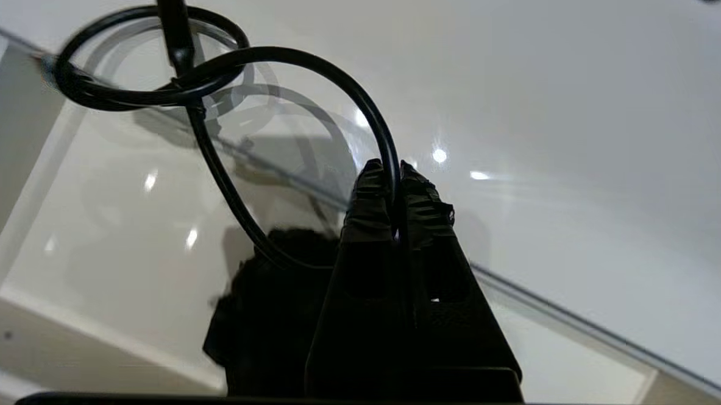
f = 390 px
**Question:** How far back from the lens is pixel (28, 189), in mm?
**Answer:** 270

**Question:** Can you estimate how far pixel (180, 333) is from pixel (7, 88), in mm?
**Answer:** 187

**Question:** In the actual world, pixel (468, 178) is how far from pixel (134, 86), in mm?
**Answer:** 158

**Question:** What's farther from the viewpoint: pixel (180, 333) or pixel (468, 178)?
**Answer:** pixel (180, 333)

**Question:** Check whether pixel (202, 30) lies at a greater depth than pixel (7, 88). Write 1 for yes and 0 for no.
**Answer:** 0

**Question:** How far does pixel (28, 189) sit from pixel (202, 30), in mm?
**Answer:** 202

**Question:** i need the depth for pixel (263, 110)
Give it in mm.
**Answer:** 175

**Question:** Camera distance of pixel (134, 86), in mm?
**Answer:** 168

